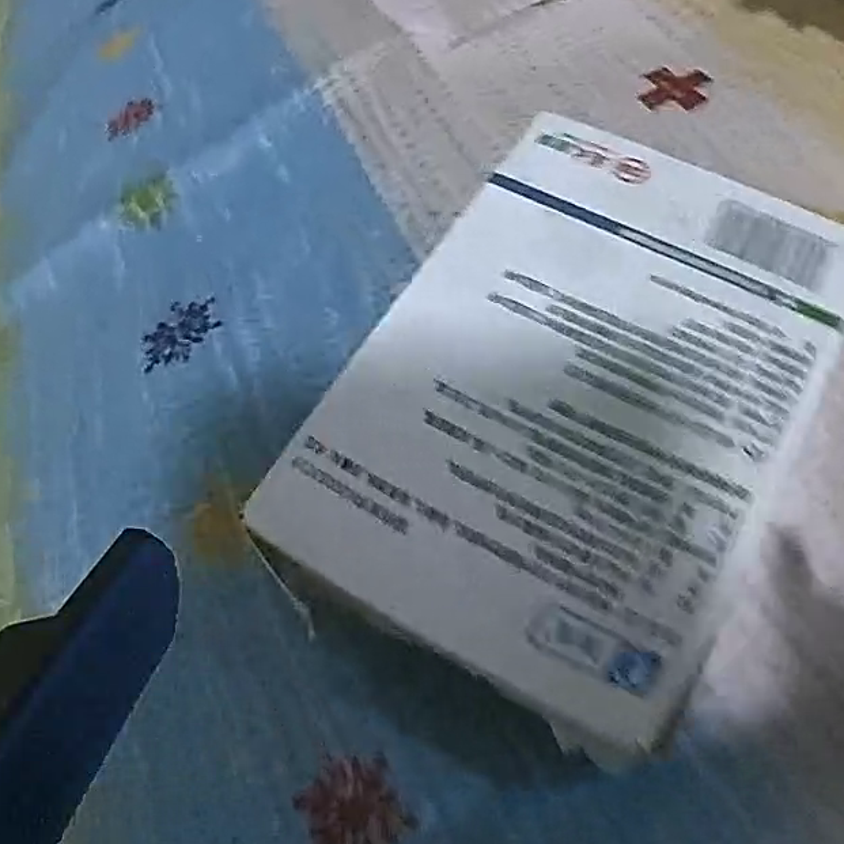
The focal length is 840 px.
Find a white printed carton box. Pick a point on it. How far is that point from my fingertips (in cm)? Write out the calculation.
Where the fingertips would meet: at (510, 528), depth ≈ 13.1 cm
White printed carton box: at (568, 420), depth ≈ 12.9 cm
Ahead = object depth − fingertip depth = 12.9 − 13.1 = -0.2 cm
Right of the fingertips ≈ 0.9 cm
Down from the fingertips ≈ -1.8 cm
Straight-line distance = √(ahead² + right² + down²) = √((-0.2)² + 0.9² + (-1.8)²) = 2.0 cm
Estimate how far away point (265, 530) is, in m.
0.121
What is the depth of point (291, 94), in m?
0.247
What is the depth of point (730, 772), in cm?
11.3
